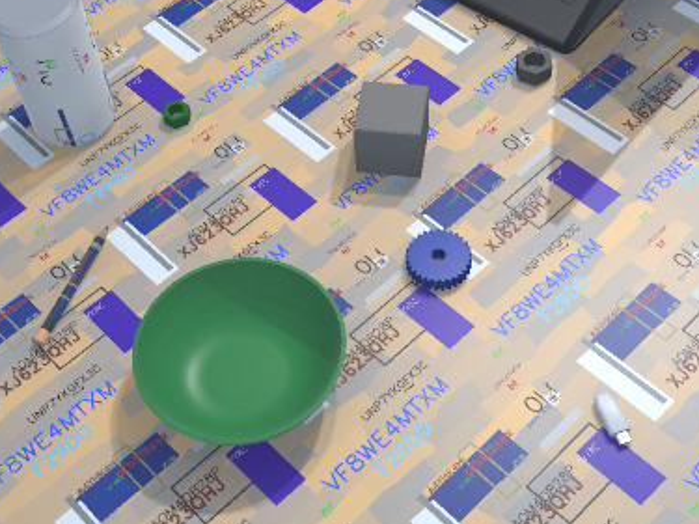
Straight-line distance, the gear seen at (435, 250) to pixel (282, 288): 0.110m.
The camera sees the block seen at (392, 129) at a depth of 0.767m.
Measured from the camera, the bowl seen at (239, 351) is 0.721m away.
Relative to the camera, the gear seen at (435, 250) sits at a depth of 0.752m.
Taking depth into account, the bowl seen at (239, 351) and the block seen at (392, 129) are 0.189m apart.
